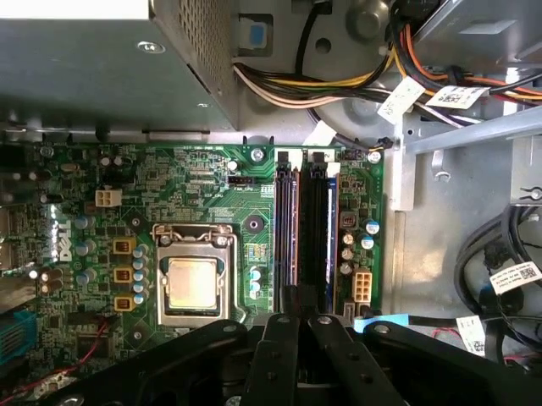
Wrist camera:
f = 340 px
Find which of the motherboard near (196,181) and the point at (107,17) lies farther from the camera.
The motherboard near (196,181)
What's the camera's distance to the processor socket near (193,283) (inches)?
8.3 in
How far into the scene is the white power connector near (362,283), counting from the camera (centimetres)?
20.3 cm
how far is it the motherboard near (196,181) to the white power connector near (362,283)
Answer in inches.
4.7 in
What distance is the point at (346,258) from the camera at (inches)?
7.9 in
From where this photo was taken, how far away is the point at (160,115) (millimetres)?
165 mm
